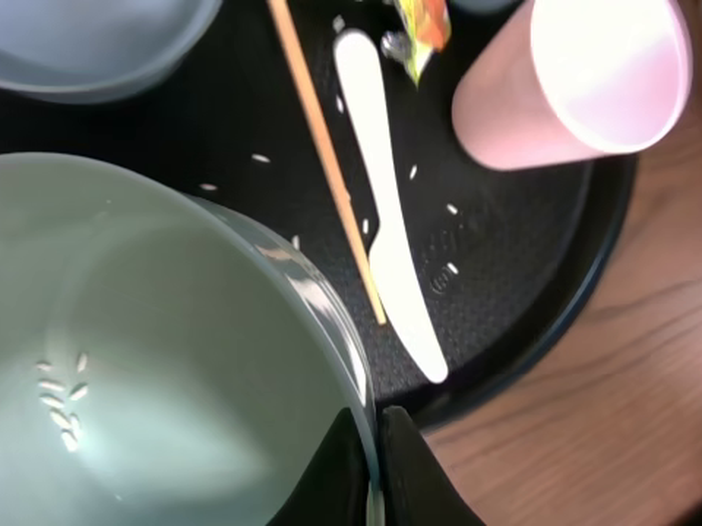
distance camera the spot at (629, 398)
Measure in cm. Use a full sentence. In camera coordinates, the spot at (629, 398) has a depth of 28.4 centimetres.
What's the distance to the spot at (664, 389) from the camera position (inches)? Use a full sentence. In camera coordinates, the spot at (664, 389) has a depth of 11.5 inches.
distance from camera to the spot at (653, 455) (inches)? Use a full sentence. The spot at (653, 455) appears at a camera distance of 11.3 inches.
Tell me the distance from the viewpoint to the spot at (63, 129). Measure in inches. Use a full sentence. The camera is separated from the spot at (63, 129) by 7.8 inches.
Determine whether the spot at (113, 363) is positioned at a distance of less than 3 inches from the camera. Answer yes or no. No
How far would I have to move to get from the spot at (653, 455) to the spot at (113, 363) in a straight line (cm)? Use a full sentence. The Euclidean distance from the spot at (653, 455) to the spot at (113, 363) measures 31.5 centimetres.
